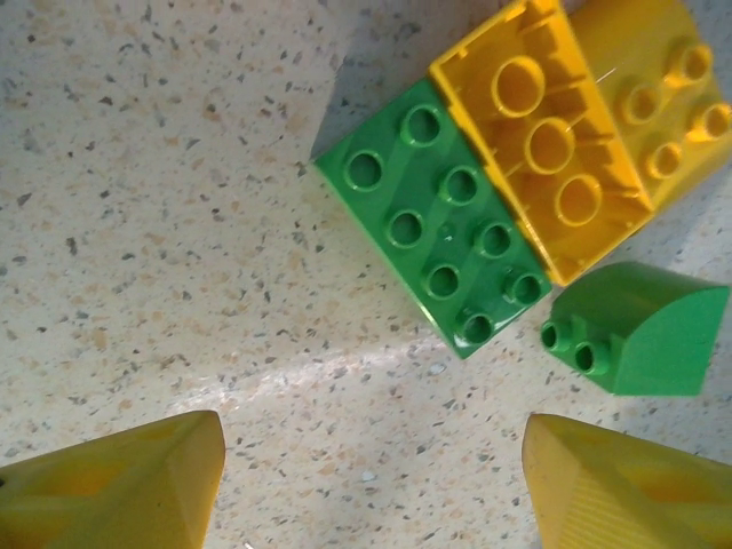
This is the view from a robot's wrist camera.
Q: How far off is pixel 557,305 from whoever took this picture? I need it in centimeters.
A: Approx. 14 centimeters.
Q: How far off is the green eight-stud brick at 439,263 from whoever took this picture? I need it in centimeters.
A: Approx. 10 centimeters.
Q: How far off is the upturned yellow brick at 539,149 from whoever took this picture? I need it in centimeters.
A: Approx. 11 centimeters.
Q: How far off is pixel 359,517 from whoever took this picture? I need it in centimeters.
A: Approx. 14 centimeters.
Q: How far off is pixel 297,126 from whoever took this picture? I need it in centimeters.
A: Approx. 11 centimeters.
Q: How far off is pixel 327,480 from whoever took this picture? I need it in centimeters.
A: Approx. 14 centimeters.
